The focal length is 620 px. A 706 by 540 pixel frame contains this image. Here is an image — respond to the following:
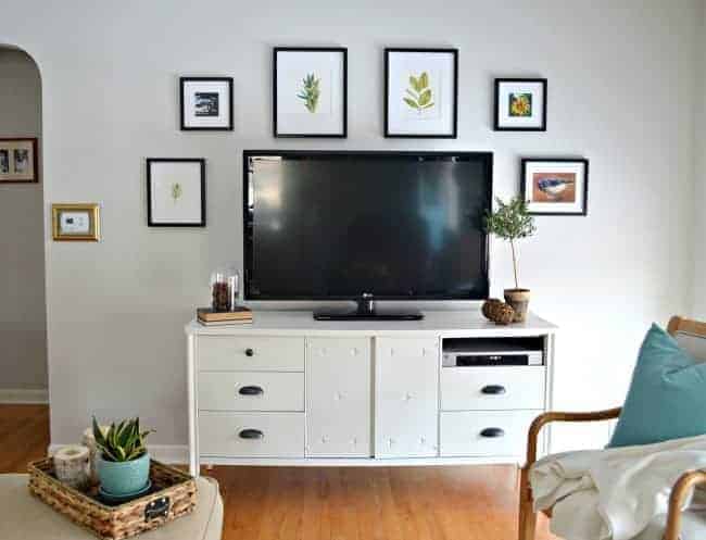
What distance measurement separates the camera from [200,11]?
311 centimetres

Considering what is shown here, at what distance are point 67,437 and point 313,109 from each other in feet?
7.02

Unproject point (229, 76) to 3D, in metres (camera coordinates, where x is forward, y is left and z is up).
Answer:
(3.13, 0.62, 0.98)

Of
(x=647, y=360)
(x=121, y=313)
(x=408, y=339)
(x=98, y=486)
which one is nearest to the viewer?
(x=98, y=486)

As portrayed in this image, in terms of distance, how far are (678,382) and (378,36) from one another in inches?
84.6

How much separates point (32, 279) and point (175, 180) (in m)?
1.66

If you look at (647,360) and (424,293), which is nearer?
(647,360)

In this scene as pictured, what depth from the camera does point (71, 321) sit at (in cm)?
321

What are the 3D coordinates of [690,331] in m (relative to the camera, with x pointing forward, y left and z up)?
(2.17, -1.18, -0.22)

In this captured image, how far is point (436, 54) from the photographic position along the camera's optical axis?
313cm

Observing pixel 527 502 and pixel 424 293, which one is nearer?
pixel 527 502

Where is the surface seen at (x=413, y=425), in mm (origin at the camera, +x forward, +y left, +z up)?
(2740, -266, -685)

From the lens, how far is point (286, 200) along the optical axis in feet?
9.62

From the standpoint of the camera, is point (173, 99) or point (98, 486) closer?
point (98, 486)

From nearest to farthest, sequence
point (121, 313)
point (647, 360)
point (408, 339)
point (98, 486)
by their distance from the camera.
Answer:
1. point (98, 486)
2. point (647, 360)
3. point (408, 339)
4. point (121, 313)

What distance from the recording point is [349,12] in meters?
3.13

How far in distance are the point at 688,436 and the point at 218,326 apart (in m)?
1.83

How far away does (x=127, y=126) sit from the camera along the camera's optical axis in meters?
3.15

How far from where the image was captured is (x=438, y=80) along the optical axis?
10.3 feet

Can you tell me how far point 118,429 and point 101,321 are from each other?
1702mm

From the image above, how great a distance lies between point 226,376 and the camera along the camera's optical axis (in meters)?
2.72

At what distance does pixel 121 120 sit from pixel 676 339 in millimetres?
2695

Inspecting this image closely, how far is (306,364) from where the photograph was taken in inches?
107
